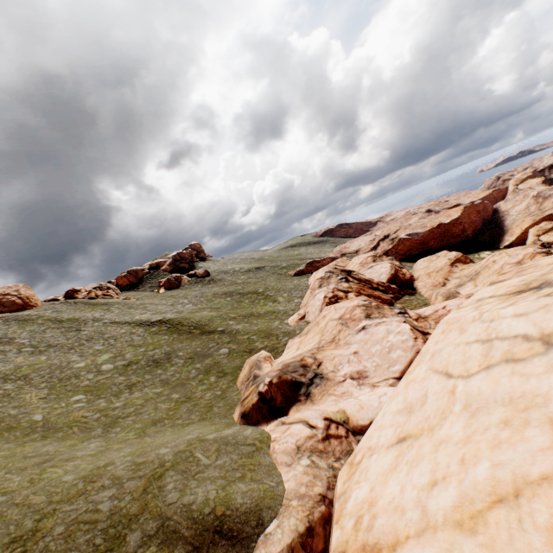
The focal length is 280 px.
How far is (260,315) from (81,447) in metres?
29.6

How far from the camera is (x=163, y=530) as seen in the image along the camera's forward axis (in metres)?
11.6

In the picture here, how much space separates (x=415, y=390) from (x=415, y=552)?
2.45 metres

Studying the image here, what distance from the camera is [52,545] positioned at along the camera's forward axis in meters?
10.8

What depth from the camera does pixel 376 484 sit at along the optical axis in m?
3.57

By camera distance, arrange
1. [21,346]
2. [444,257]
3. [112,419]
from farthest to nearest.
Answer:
[444,257]
[21,346]
[112,419]

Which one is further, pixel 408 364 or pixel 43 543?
pixel 408 364

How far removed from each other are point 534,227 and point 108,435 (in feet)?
256

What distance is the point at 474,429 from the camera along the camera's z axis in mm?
3059

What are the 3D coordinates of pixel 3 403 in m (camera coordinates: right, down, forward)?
(-24.19, 11.23, 24.53)

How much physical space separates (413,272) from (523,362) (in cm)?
5413

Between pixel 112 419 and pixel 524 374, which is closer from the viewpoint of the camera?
pixel 524 374

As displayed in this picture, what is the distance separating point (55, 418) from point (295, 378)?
20.0 meters

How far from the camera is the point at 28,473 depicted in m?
14.6

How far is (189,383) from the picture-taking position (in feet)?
94.1

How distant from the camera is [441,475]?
2895mm

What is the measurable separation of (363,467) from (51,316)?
57565 mm

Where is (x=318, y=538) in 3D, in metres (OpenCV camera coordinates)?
(1.71, 10.69, 11.27)

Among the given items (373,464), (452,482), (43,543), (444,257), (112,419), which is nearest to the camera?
(452,482)

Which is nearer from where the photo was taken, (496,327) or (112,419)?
(496,327)

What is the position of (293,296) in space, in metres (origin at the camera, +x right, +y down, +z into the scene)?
(3.29, 3.96, 53.94)

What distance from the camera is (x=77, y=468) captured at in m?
14.7

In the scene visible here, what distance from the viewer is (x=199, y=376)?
97.9 feet
